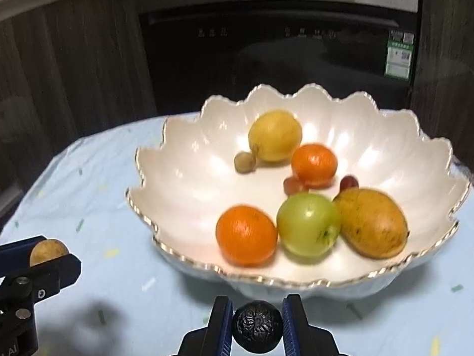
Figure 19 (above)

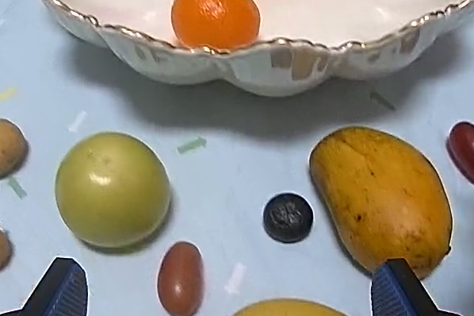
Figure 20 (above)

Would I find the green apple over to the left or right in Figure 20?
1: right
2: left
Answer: 2
